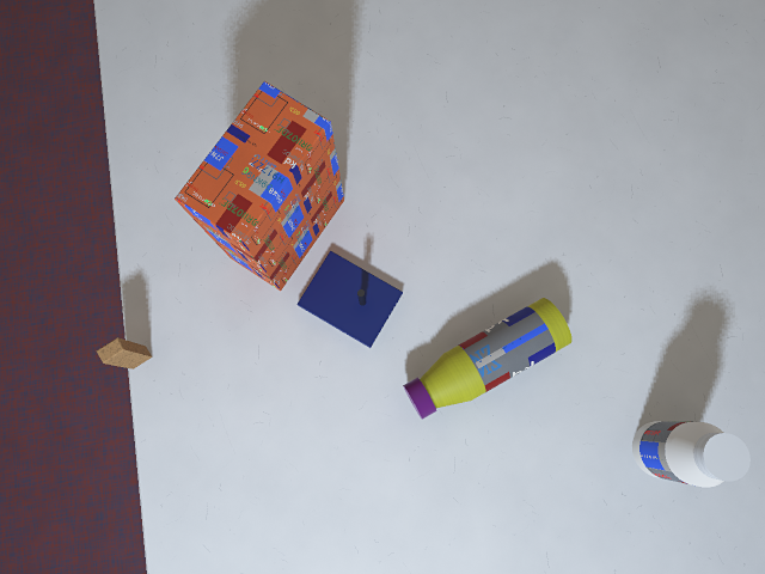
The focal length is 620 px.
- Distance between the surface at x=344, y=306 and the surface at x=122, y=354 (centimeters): 17.3 cm
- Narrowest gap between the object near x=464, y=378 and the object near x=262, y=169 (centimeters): 12.9 cm
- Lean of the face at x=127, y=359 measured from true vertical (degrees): 0°
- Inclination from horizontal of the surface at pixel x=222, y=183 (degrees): 0°
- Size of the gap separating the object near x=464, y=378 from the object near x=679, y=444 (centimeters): 8.8 cm
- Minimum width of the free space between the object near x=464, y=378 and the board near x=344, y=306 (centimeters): 4.2 cm
